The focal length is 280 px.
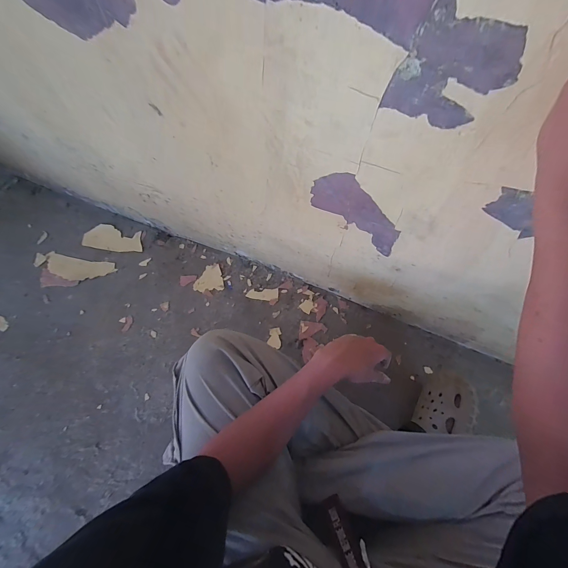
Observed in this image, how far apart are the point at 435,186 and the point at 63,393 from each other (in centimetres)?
89.2

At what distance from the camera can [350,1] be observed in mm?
226

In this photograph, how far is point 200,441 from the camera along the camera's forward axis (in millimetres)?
443

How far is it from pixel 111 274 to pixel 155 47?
0.631 m

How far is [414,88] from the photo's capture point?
0.262 m

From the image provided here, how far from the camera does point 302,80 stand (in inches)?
11.64

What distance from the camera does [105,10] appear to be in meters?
0.316

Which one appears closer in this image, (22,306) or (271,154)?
(271,154)

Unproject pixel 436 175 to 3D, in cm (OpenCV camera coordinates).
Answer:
(17.9, -12.7, 32.9)

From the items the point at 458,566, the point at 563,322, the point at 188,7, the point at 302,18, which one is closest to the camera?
the point at 563,322

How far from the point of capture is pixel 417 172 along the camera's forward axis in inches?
13.21

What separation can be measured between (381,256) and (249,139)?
0.296 m

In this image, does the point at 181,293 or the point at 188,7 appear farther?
the point at 181,293

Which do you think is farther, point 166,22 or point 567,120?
point 166,22

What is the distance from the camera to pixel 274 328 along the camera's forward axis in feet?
2.359

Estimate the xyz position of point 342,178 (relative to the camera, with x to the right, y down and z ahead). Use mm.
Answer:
(81, -146, 391)

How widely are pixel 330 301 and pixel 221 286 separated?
0.297 m

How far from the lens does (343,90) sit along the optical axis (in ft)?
0.937

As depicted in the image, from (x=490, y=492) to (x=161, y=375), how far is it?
65.6 centimetres

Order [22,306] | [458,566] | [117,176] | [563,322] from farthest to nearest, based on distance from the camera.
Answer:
1. [22,306]
2. [117,176]
3. [458,566]
4. [563,322]

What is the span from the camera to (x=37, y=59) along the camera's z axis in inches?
16.16

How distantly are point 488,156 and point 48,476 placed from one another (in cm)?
95.0

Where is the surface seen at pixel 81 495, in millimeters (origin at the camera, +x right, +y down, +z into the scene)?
(-431, 451, 598)
